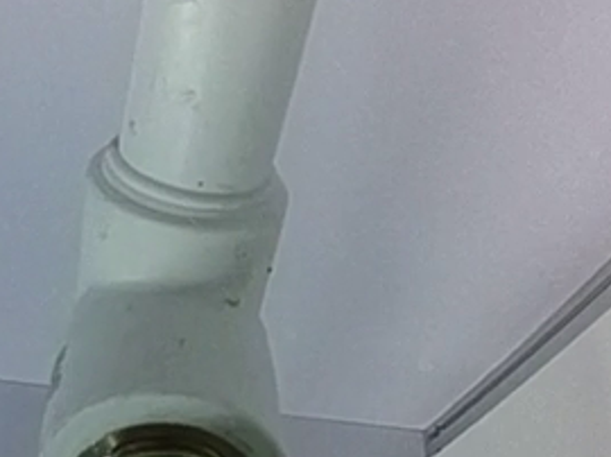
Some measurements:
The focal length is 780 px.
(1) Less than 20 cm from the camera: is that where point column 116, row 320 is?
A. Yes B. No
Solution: A.
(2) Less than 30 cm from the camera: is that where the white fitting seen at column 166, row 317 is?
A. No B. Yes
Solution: B.
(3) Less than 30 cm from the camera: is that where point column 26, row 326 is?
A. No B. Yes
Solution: A.
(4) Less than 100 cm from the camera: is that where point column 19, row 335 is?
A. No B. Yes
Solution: B.
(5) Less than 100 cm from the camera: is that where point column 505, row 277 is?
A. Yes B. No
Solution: A.
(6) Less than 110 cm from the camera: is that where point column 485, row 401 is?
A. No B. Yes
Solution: B.
